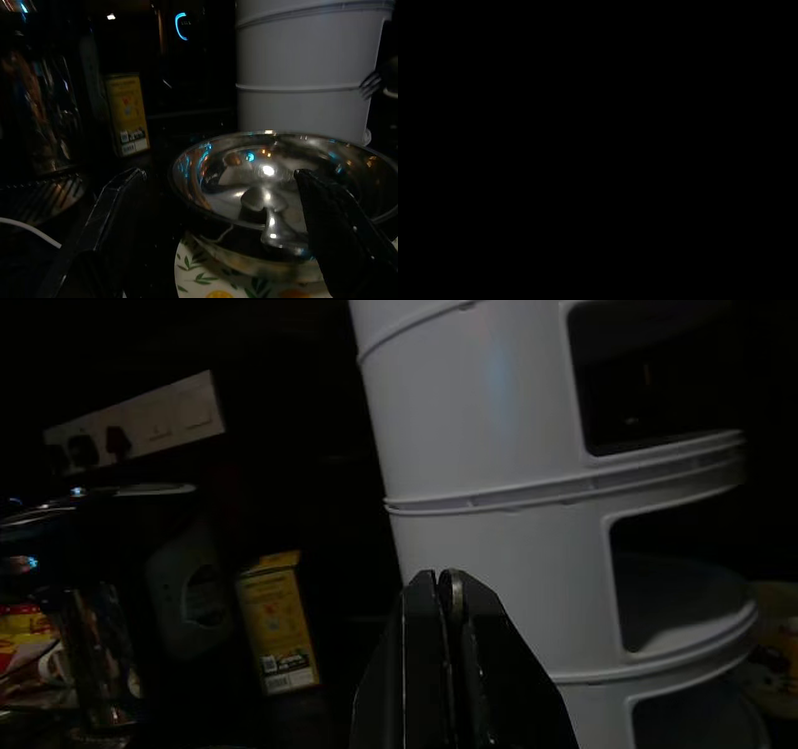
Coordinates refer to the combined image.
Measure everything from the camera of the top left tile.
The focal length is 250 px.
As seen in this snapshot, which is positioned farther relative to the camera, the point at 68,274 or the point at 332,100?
the point at 332,100

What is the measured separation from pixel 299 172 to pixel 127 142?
1.271ft

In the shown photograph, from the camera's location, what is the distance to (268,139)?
0.798 feet

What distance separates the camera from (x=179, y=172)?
202mm

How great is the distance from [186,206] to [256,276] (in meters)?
0.06

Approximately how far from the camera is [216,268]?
175mm

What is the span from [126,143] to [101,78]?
0.380 ft

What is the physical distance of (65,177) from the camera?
350mm

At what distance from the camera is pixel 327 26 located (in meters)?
0.30

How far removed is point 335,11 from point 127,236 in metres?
0.34

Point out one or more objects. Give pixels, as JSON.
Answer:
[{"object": "spoon", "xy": [269, 218]}]

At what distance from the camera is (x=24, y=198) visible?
0.30m

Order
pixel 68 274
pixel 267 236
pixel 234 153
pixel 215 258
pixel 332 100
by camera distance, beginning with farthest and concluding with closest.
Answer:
pixel 332 100 → pixel 234 153 → pixel 215 258 → pixel 267 236 → pixel 68 274

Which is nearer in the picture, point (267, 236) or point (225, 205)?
point (267, 236)

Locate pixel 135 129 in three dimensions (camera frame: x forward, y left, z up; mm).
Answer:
(461, 118, 34)

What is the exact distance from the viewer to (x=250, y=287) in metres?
0.16

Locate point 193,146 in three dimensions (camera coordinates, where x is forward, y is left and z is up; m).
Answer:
(0.231, 0.007, 0.001)

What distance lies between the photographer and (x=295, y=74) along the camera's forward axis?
0.34 m
